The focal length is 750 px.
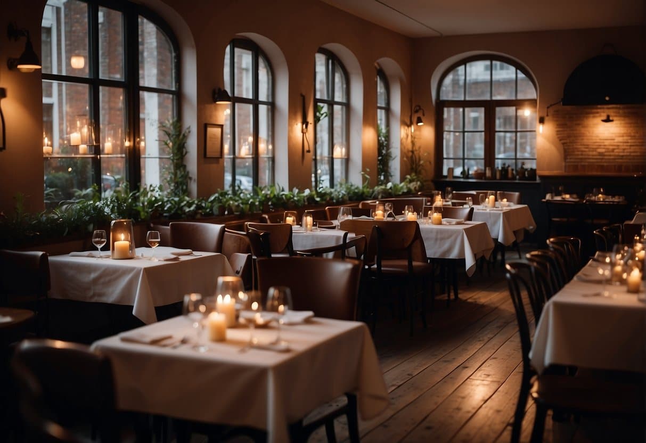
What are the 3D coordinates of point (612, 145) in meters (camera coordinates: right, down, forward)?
(4.84, -1.28, 12.61)

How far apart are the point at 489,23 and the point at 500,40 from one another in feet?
2.97

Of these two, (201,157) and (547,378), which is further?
(201,157)

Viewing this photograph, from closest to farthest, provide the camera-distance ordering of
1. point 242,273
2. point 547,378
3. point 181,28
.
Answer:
point 547,378 → point 242,273 → point 181,28

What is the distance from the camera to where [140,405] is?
260cm

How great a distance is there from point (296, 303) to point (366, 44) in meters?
8.82

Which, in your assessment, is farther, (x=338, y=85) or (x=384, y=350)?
(x=338, y=85)

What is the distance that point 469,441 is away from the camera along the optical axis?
3830mm

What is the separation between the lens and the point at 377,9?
11016 mm

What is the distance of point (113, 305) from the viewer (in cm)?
540

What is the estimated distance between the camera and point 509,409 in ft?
14.1

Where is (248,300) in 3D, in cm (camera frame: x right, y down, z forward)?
(-28, 29, 282)

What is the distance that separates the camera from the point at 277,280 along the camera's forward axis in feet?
12.0

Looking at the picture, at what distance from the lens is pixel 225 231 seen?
5891mm

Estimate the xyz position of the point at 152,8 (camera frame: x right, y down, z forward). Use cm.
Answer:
(-176, -220, 777)

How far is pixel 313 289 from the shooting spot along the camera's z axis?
141 inches

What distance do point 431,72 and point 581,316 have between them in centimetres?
1074

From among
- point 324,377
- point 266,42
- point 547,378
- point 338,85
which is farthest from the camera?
point 338,85

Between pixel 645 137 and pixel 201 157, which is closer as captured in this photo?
pixel 201 157

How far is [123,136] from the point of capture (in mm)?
7527

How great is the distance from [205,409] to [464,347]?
3.62m

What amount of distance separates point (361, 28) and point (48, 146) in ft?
20.7

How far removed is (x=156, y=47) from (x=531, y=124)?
7.61 meters
